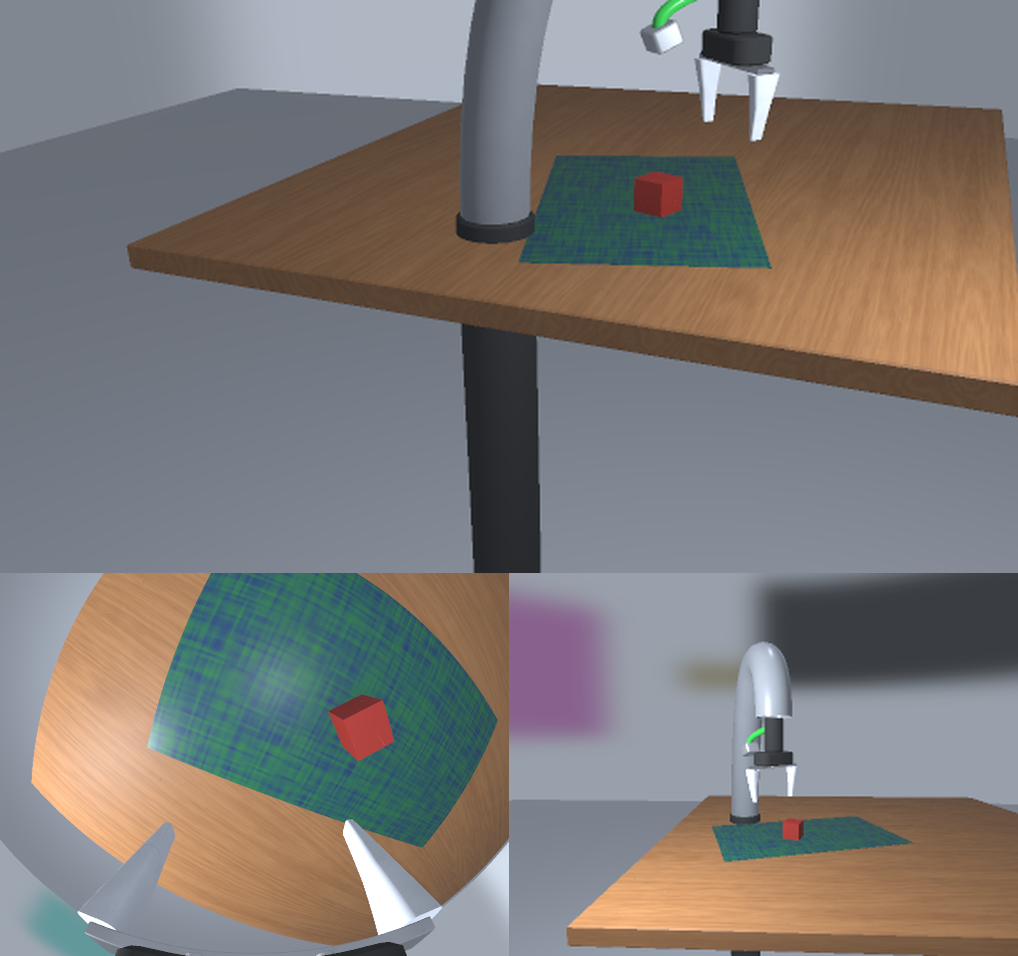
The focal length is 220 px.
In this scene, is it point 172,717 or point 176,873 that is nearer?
point 172,717

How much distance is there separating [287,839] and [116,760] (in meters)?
0.232

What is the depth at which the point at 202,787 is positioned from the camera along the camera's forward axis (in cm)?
23.5

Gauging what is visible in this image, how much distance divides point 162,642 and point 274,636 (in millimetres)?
106

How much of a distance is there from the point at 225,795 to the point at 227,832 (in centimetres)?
5.4

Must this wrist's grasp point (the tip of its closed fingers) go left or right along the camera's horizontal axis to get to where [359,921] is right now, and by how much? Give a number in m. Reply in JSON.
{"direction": "right", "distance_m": 0.244}

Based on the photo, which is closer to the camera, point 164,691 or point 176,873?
point 164,691

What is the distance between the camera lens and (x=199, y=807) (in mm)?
245

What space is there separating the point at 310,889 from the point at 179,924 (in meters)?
2.591

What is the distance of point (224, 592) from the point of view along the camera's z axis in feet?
0.512

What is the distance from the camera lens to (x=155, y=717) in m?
0.204

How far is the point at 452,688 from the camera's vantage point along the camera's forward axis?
0.181 meters

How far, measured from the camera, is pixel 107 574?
13.5 centimetres

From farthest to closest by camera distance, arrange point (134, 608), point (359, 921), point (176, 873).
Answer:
point (359, 921)
point (176, 873)
point (134, 608)

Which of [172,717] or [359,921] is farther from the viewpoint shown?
[359,921]

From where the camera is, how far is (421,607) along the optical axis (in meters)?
0.147

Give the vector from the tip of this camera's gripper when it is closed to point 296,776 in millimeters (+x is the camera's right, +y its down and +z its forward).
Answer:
(42, -24, 114)

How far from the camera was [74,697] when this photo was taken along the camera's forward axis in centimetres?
19.1

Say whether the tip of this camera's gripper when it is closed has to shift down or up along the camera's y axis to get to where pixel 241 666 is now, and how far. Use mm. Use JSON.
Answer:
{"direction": "up", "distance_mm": 125}

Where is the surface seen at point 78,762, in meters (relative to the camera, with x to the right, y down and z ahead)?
(-0.233, -0.003, 0.224)

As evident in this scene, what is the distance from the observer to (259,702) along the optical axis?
0.198 metres

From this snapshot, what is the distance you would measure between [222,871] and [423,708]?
1.122ft

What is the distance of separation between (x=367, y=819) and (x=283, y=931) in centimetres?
33.3

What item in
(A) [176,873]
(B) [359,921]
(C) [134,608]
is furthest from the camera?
(B) [359,921]

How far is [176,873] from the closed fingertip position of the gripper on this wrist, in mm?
256

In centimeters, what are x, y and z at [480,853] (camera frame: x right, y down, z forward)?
(60.1, 23.7, 32.2)

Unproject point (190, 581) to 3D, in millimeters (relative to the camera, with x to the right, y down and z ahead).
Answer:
(-60, -172, 150)
